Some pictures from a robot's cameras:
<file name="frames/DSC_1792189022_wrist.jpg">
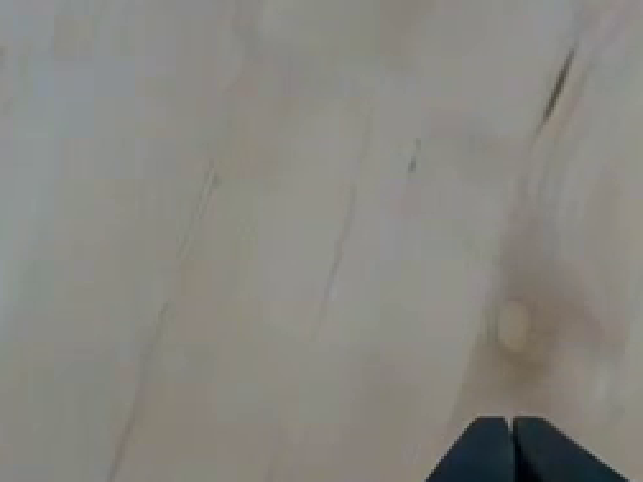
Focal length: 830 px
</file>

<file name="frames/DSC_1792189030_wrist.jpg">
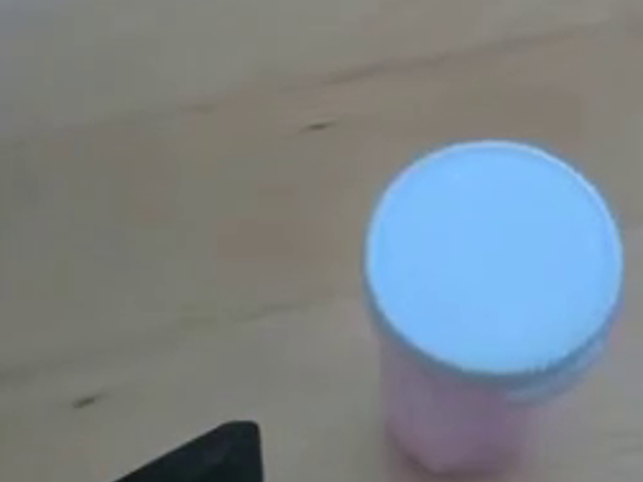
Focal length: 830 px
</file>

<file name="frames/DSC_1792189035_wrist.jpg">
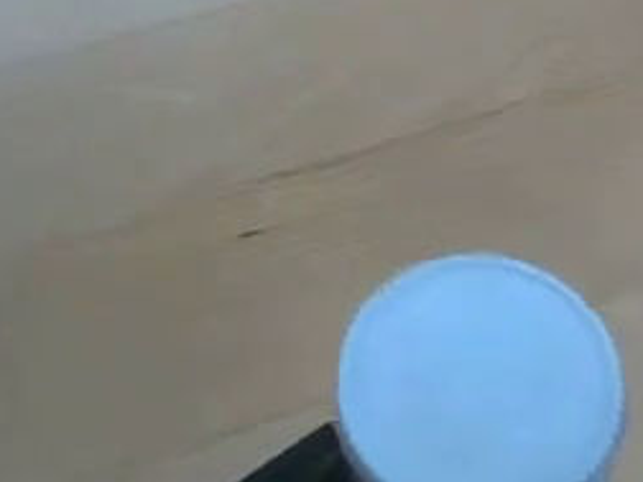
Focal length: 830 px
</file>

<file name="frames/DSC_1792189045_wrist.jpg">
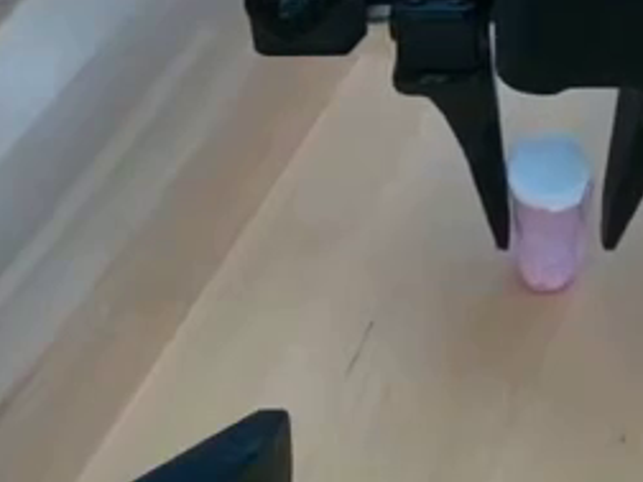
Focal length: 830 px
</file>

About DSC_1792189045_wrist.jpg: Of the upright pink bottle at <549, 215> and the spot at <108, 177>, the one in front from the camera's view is the upright pink bottle at <549, 215>.
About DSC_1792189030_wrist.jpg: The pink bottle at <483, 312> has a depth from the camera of 82 mm.
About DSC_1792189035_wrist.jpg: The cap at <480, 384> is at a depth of 72 mm.
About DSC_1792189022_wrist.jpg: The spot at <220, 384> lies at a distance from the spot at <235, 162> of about 70 mm.
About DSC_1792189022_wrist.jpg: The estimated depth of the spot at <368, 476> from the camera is 252 mm.
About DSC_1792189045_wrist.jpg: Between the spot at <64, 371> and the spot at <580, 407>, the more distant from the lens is the spot at <64, 371>.
